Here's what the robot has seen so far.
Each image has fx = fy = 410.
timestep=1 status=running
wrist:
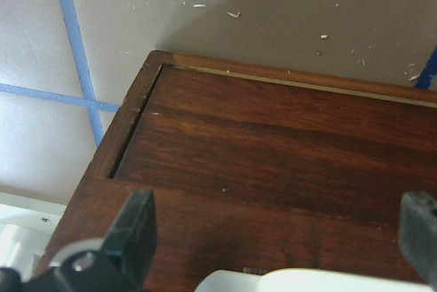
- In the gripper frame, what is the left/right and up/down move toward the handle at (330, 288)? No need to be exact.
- Right 2 cm; down 5 cm
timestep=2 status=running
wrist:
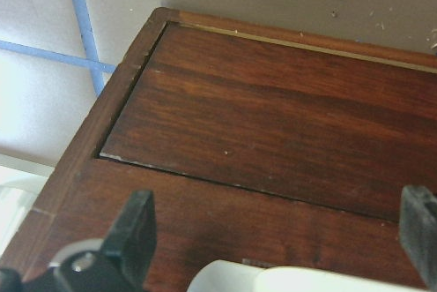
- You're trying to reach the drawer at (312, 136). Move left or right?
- Right
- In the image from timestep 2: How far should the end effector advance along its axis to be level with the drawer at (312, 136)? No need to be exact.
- ~5 cm
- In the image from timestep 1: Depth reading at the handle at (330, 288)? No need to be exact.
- ~18 cm
